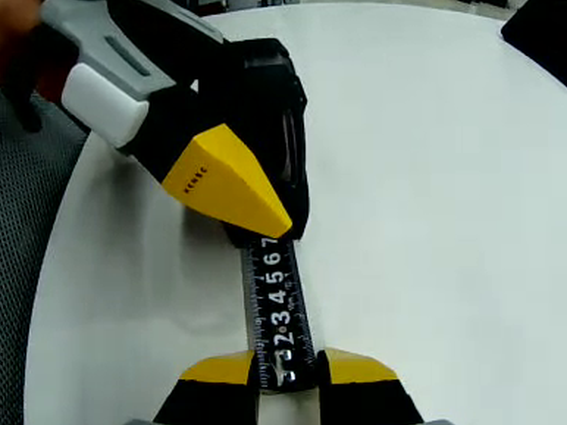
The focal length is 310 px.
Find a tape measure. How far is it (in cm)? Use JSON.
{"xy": [282, 340], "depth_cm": 11.7}
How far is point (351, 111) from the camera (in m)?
0.23
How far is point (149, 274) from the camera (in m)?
0.15
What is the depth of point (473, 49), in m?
0.32
